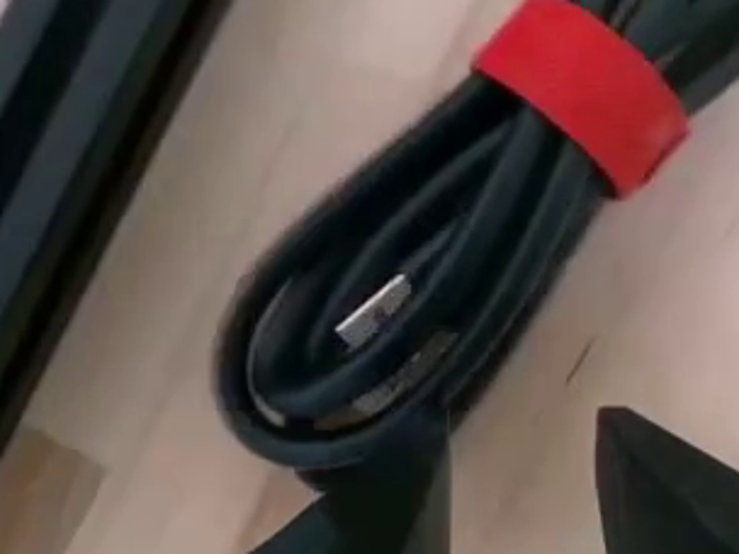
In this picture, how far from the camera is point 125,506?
It's about 4.8 inches away.
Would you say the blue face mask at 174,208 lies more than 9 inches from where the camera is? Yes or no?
This photo doesn't show any blue face mask.
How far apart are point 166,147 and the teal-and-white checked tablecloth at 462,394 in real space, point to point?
I can't see the teal-and-white checked tablecloth here.
